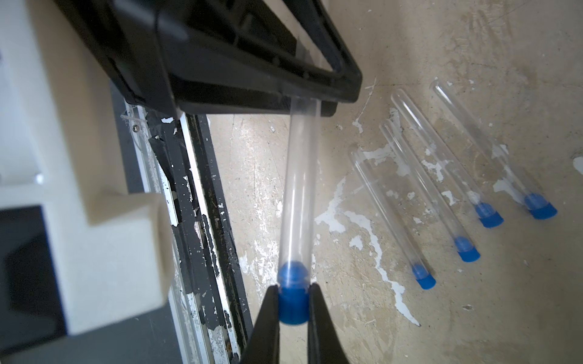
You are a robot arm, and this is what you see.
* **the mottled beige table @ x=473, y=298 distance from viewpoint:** 0.218 metres
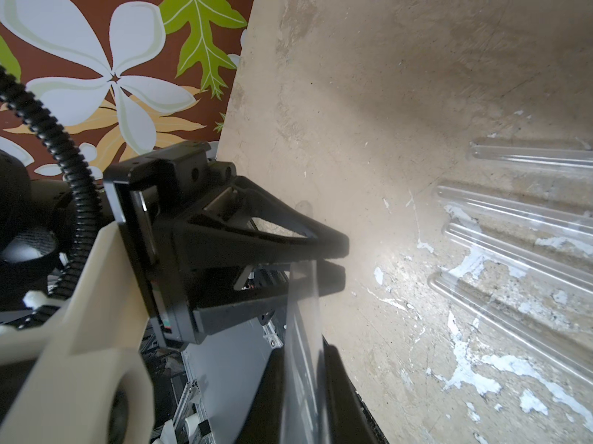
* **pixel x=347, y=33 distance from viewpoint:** 0.291 metres
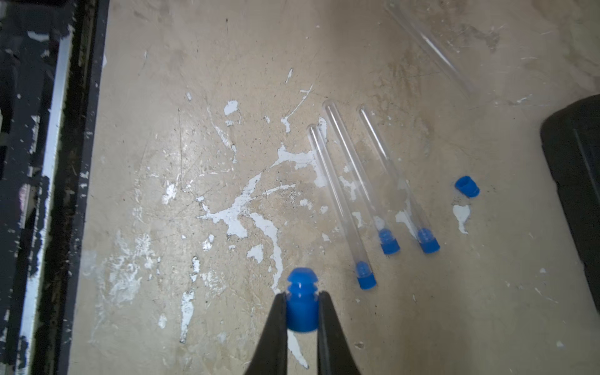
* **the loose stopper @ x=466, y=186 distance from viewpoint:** 0.226 metres
